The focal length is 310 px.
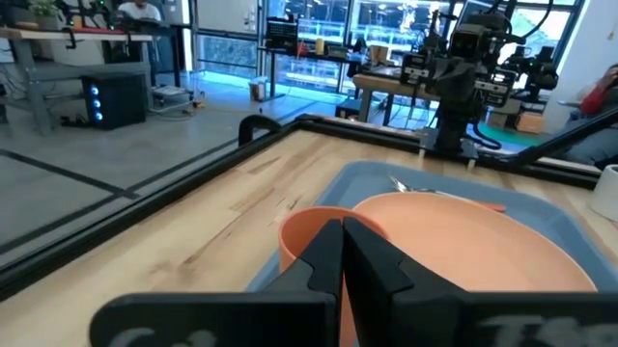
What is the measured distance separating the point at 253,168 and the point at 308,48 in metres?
3.31

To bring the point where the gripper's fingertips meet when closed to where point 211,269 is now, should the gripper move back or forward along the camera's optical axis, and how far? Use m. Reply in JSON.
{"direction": "forward", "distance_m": 0.218}

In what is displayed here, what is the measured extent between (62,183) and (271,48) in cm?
251.4

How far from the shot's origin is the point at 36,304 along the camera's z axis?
0.27 meters

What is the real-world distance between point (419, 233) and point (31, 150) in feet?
9.16

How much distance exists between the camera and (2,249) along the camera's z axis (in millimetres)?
1343

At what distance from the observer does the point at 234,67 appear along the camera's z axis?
14.870 ft

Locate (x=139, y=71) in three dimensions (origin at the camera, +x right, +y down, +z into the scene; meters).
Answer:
(-1.651, -1.003, 2.973)

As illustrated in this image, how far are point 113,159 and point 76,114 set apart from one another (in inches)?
40.17

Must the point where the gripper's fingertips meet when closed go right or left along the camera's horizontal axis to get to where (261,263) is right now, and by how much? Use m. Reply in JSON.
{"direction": "left", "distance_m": 0.066}

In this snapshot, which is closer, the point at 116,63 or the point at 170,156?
the point at 170,156

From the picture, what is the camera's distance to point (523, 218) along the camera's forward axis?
1.595 feet

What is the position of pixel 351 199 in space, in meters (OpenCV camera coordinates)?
(0.061, 0.035, 0.487)

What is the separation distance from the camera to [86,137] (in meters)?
2.53

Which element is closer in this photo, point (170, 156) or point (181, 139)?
point (170, 156)

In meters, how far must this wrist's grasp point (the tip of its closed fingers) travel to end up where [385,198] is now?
0.33

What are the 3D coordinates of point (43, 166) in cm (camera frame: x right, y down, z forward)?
(-175.7, -6.6, 202.8)

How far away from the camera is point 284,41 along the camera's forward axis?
11.589 feet

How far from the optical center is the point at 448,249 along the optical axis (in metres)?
0.39

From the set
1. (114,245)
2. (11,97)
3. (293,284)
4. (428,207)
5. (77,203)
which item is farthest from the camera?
(11,97)

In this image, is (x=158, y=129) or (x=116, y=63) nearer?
(x=158, y=129)

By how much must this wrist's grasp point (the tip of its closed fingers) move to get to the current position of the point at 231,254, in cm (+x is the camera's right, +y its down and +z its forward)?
(-10.1, 6.9, 24.1)

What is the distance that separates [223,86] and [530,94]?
13.233ft

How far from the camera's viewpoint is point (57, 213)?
1599mm

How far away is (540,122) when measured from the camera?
347.0 cm

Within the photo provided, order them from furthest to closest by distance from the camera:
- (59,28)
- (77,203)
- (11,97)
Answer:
(11,97), (59,28), (77,203)

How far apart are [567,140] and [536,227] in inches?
10.12
